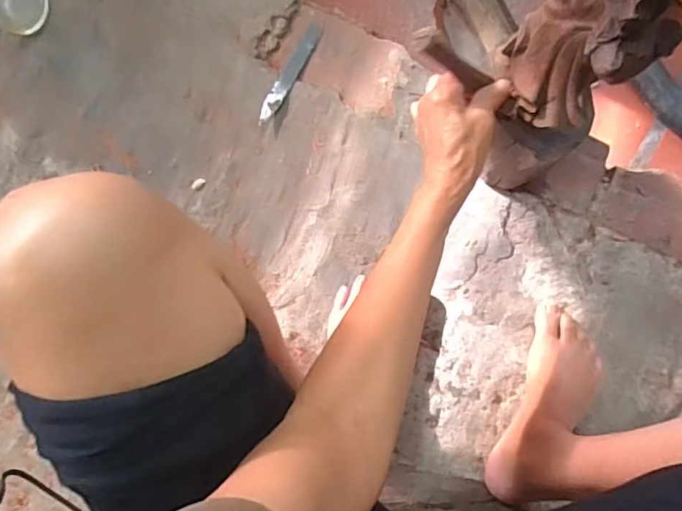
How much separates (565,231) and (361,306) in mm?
338

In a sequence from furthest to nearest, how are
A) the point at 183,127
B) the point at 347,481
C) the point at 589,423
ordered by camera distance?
the point at 183,127, the point at 589,423, the point at 347,481

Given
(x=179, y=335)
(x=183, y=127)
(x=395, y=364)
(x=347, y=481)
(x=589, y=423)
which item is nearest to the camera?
(x=179, y=335)

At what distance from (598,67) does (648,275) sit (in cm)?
33.5

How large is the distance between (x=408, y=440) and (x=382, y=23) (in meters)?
0.55

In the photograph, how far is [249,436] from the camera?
306 millimetres

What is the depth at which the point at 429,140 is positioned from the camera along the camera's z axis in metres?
0.45

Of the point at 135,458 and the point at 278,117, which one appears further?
the point at 278,117

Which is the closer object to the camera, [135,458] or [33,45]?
[135,458]

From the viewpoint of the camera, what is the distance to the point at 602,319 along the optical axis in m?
0.59

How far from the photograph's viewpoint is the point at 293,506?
0.856 ft

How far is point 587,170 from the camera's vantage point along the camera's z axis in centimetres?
61.3

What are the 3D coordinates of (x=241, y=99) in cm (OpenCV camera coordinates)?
(-12.0, -18.9, 64.4)

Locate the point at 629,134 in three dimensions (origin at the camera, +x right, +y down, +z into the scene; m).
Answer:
(0.389, -0.164, 0.689)

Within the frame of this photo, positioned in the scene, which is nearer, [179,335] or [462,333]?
[179,335]

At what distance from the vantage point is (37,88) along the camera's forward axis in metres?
0.67

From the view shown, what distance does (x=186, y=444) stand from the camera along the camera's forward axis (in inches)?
11.19

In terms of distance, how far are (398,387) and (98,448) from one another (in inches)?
7.86

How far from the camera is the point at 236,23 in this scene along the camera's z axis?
64.0cm

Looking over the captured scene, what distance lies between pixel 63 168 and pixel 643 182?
0.70 m

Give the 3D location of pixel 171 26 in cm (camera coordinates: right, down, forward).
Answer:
(-20.6, -27.9, 65.3)

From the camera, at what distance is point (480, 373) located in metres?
0.61

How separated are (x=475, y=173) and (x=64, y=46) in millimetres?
543
